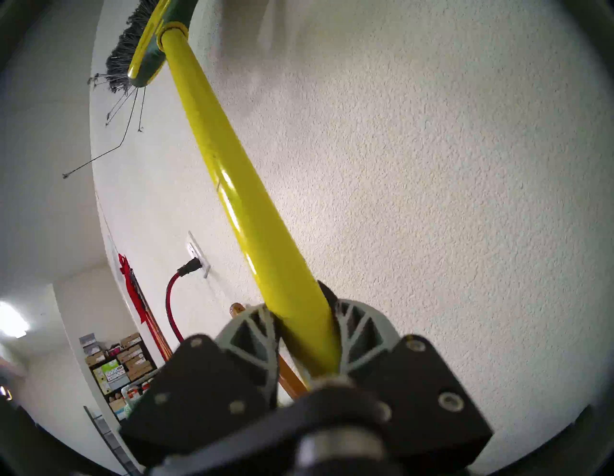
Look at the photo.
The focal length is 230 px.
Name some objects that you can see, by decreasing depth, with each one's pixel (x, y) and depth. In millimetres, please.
1. cardboard box: [131, 340], 2531 mm
2. cardboard box: [134, 351], 2467 mm
3. cardboard box: [140, 359], 2451 mm
4. cardboard box: [140, 370], 2371 mm
5. cardboard box: [88, 339], 2294 mm
6. cardboard box: [96, 347], 2292 mm
7. cardboard box: [112, 370], 2195 mm
8. cardboard box: [117, 383], 2137 mm
9. cardboard box: [91, 360], 2137 mm
10. cardboard box: [104, 385], 2043 mm
11. cardboard box: [118, 406], 1997 mm
12. red cloth: [146, 317], 1499 mm
13. white wall outlet: [194, 250], 589 mm
14. red power cord: [195, 264], 571 mm

